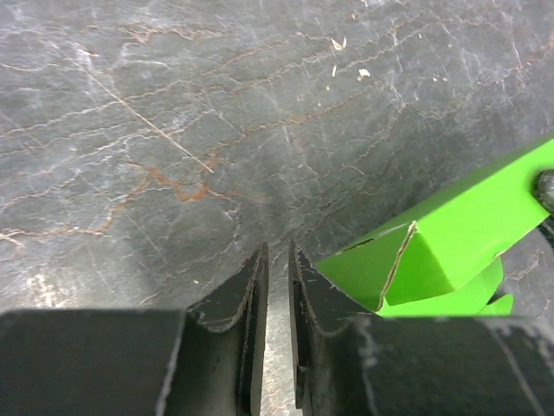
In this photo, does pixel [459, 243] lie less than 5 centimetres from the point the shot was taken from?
No
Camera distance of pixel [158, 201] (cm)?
The depth is 16.6 centimetres.
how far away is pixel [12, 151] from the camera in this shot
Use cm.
That's 14.4 centimetres.
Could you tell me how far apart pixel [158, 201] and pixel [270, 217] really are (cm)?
Approximately 5.9 centimetres.
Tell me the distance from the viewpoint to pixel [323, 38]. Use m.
The depth is 0.211 metres.
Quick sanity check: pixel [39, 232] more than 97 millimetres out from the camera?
Yes
